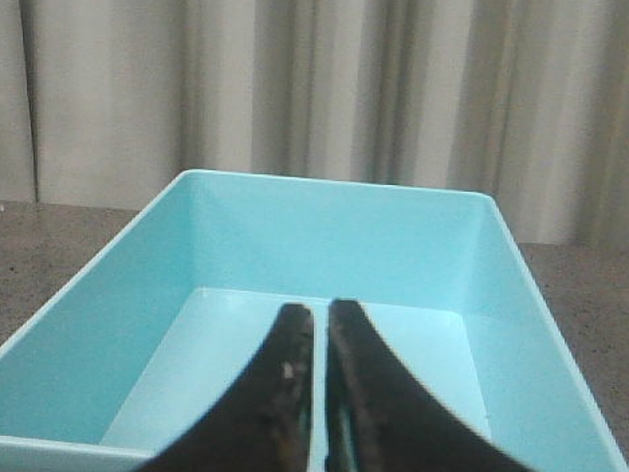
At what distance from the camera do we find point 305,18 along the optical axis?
2.163ft

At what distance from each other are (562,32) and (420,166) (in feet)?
0.613

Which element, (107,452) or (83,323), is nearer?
(107,452)

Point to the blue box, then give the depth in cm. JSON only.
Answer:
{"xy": [231, 347], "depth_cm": 46.4}

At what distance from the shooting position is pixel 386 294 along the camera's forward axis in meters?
0.527

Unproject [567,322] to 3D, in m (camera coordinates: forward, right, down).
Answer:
(0.541, 0.205, 0.069)

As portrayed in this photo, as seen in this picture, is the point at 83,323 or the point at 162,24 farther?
the point at 162,24

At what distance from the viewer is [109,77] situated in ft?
2.111

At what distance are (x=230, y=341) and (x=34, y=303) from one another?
15.9cm

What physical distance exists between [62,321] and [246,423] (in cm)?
27.2

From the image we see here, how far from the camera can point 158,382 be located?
421 mm

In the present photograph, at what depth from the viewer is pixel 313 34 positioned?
0.660m

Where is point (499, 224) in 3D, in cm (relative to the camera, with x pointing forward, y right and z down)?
(43.6, 12.2, -0.8)

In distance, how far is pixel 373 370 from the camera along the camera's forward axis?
0.089 meters

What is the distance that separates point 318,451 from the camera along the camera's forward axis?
0.067 m

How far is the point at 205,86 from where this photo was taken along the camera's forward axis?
0.670 meters

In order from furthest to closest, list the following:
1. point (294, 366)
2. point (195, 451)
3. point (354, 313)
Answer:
point (354, 313) → point (294, 366) → point (195, 451)

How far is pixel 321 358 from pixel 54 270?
50.8cm
